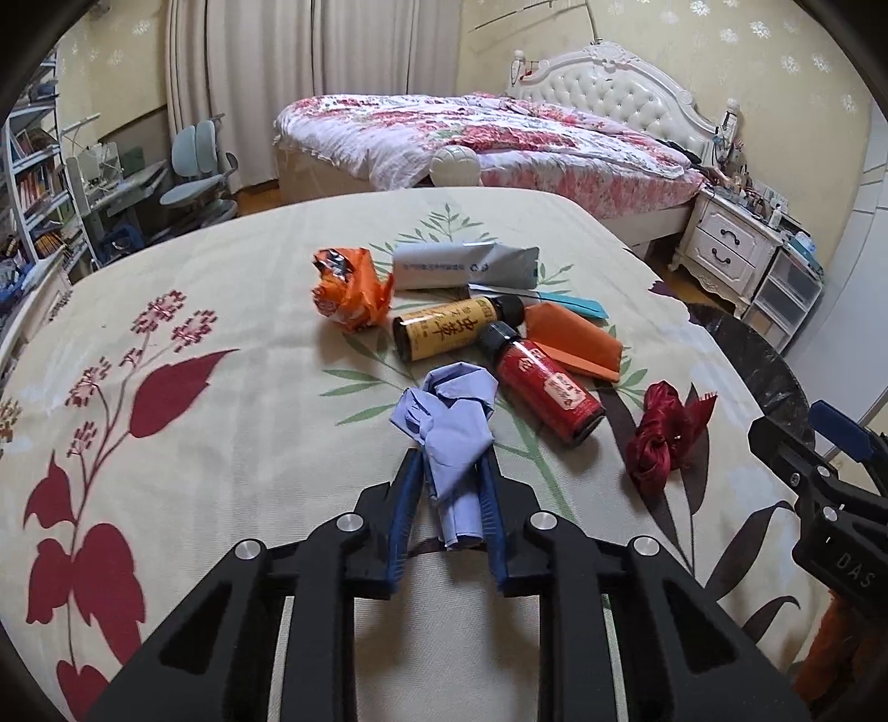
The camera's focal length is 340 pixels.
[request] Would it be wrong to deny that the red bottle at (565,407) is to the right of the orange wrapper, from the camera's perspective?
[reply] yes
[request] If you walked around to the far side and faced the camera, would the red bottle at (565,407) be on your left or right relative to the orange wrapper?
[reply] left
